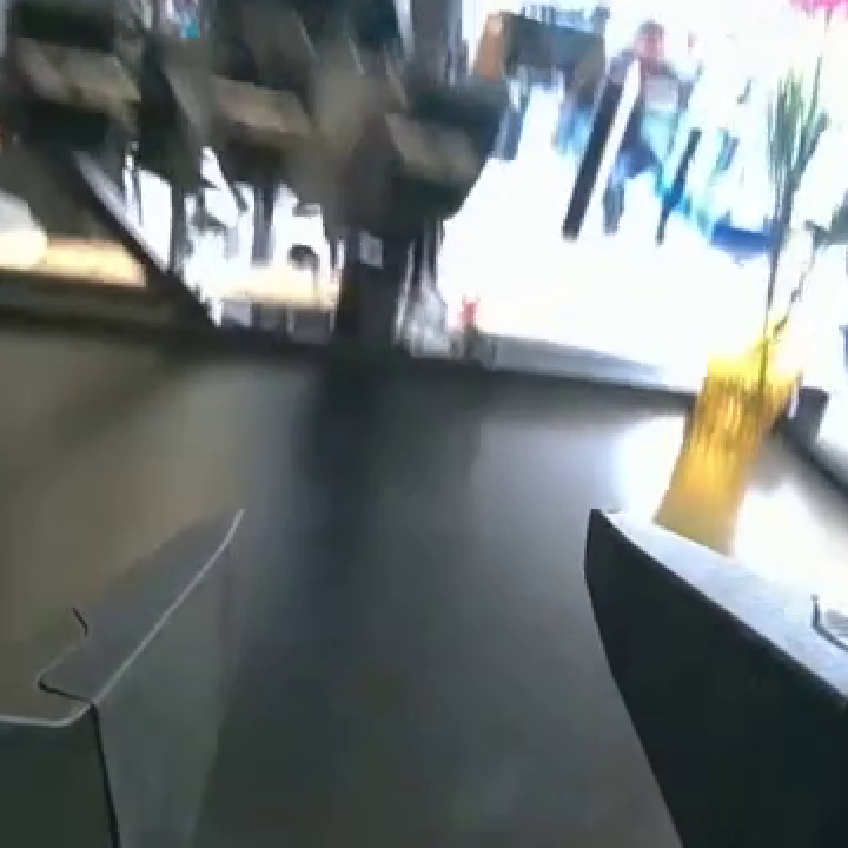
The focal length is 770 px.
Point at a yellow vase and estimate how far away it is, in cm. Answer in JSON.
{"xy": [740, 401], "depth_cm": 62.5}
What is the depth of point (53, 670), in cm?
6.2
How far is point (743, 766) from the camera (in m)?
0.07
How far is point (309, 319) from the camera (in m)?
0.65
